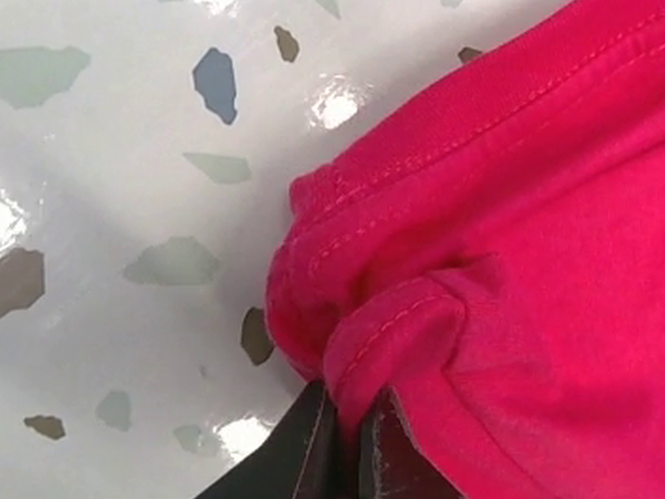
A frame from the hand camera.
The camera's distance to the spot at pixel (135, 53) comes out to 160 millimeters.
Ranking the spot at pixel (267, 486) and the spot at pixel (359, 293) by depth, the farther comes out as the spot at pixel (359, 293).
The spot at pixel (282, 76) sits 167 millimeters from the camera.
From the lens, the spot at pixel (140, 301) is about 168 millimeters away.
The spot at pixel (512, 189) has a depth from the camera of 175 millimeters.
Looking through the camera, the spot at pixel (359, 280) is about 168 millimeters away.
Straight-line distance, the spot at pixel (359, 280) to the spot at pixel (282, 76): 49 millimeters.
